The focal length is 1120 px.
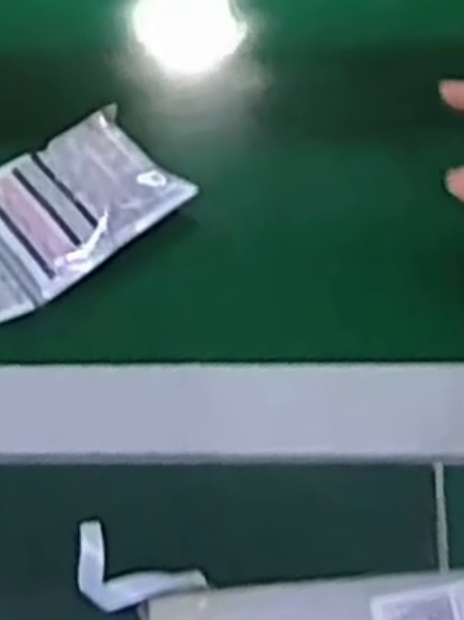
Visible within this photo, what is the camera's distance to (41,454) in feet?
1.940

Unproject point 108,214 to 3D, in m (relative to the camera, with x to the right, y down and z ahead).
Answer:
(-0.069, -0.054, 0.630)

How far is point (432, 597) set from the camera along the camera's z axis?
504 millimetres

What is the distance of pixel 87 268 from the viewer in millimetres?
623

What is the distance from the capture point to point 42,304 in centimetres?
62.1

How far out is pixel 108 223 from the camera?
0.629m

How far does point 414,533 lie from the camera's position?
536 millimetres

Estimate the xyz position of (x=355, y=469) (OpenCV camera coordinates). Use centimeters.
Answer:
(6.1, 7.8, 55.4)

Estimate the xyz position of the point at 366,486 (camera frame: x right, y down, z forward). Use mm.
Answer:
(66, 86, 551)

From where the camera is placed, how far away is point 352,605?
1.669 feet

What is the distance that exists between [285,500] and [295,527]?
1.4 centimetres

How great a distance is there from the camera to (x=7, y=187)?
654 mm

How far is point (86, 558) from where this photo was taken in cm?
54.2
